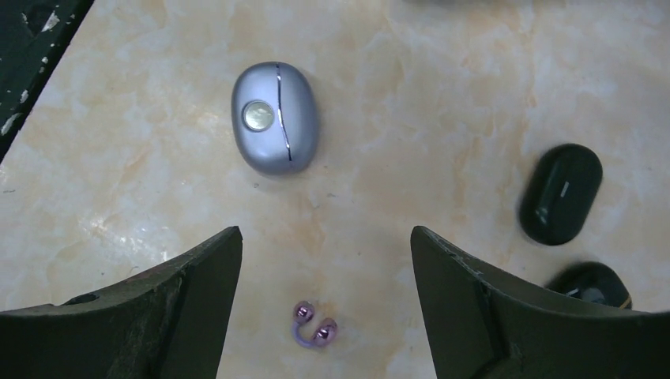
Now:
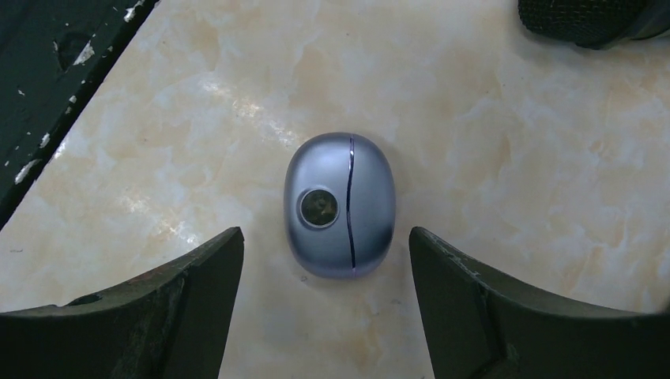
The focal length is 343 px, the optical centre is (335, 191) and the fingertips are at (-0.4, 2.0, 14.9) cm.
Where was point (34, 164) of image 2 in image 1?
[16, 117]
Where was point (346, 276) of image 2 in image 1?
[286, 169]
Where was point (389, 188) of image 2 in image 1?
[312, 103]
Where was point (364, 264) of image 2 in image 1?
[298, 156]
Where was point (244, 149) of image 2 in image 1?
[196, 88]
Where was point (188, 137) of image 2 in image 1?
[148, 83]
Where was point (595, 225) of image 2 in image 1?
[472, 121]
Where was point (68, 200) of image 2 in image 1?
[50, 144]
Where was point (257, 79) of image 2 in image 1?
[199, 32]
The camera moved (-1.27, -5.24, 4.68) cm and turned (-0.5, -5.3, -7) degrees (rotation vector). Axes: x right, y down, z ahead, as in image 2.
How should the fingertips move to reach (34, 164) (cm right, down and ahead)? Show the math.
Match in image 1: (16, 117)
Lens distortion: small
Corrected for the turn = (16, 117) rotated by (0.5, 5.3, 7) degrees = (80, 86)
Parallax in y = 86 - 164 = -78 px
Pixels from centre = 86 - 191 = -105 px
Depth = (focal length * move down - pixels from centre * move ahead) / parallax = (343 * (-5.24) - (-105) * 4.68) / (-78) = (-1797.32 - (-491.4)) / (-78) = -1305.92 / (-78) = 16.7 cm
Right of the camera ≈ -14.9 cm
Down from the camera ≈ -1.4 cm
Offset = (right, down, depth) - fingertips = (-14.9, -1.4, 16.7) - (-0.4, 2.0, 14.9) = (-14.5, -3.4, 1.8) cm
Would the fingertips close on that exact spot? no
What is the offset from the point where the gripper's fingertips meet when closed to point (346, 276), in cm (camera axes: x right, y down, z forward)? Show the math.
Match in image 1: (286, 169)
Lens distortion: small
Corrected for the turn = (286, 169) rotated by (0.5, 5.3, 7) degrees = (321, 162)
Parallax in y = 162 - 276 = -114 px
Pixels from centre = 162 - 191 = -29 px
Depth = (focal length * move down - pixels from centre * move ahead) / parallax = (343 * (-5.24) - (-29) * 4.68) / (-114) = (-1797.32 - (-135.72)) / (-114) = -1661.6 / (-114) = 14.6 cm
Right of the camera = (x - centre x) * depth / focal length = (346 - 335) * 14.6 / 343 = 0.5 cm
Down from the camera = (y - centre y) * depth / focal length = (276 - 191) * 14.6 / 343 = 3.6 cm
Offset = (right, down, depth) - fingertips = (0.5, 3.6, 14.6) - (-0.4, 2.0, 14.9) = (0.9, 1.6, -0.3) cm
Would the fingertips close on that exact spot? yes
